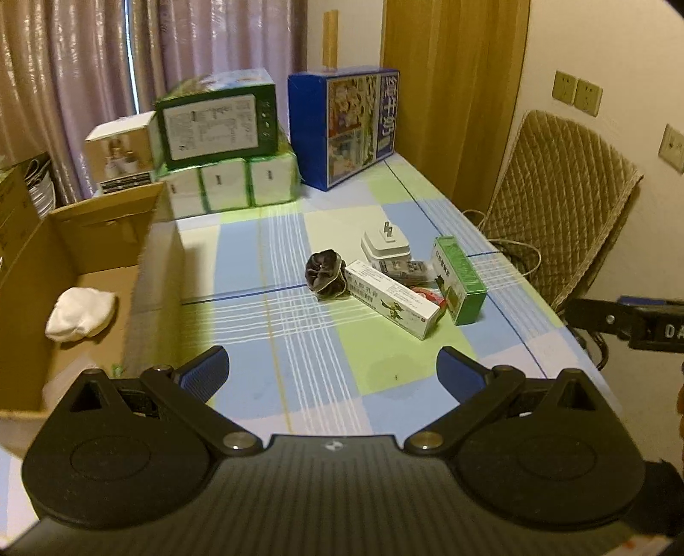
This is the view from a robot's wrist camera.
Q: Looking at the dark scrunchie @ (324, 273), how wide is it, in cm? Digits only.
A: 5.5
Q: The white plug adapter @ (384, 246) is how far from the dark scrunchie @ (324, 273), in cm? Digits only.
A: 10.9
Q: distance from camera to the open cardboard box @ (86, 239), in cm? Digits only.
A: 38.2
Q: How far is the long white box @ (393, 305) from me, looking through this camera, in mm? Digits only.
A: 369
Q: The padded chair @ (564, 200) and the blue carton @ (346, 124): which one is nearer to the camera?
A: blue carton
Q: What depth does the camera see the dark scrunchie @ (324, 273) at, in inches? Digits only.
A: 15.5
